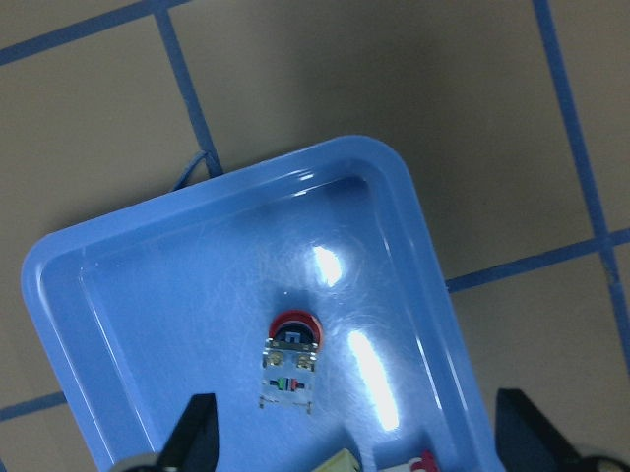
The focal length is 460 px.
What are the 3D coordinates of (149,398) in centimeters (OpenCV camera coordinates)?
(-12.2, 11.7, 33.1)

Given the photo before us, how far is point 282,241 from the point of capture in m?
0.315

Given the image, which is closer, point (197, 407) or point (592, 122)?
point (197, 407)

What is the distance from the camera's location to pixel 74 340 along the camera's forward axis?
305mm

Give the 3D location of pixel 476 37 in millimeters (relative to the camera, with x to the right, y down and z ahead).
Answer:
(104, -130, 297)

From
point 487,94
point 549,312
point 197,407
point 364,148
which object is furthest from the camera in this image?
point 549,312

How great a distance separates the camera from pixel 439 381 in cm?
31.8

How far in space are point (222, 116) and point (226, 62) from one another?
3.5 cm

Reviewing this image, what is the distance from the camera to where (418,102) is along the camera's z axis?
0.303 meters

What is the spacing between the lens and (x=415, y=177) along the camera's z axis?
1.017 ft

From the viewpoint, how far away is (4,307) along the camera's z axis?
0.326 m

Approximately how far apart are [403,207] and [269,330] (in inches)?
4.97

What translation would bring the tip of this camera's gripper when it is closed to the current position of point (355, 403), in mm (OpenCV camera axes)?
(15, 62, 169)

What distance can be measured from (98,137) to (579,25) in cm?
32.6

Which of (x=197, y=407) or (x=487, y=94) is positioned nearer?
(x=197, y=407)

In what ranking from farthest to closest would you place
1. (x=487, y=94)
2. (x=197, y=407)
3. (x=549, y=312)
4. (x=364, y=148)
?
(x=549, y=312)
(x=487, y=94)
(x=364, y=148)
(x=197, y=407)

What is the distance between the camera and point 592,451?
33.4 centimetres

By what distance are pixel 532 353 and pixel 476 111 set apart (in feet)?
0.574

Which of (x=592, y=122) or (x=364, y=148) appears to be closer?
(x=364, y=148)

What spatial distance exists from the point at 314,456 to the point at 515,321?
176mm

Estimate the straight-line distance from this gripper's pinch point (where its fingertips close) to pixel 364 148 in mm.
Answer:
164

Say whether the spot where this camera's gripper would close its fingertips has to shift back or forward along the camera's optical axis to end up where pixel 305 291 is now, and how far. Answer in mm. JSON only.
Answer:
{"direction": "forward", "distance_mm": 159}

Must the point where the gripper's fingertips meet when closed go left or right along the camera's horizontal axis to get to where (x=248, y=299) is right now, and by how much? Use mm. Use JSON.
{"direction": "left", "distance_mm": 61}

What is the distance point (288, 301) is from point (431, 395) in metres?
0.123

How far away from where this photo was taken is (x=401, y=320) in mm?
321

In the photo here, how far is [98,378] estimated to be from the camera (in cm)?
31.5

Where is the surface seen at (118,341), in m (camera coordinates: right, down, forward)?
(-0.142, 0.074, 0.327)
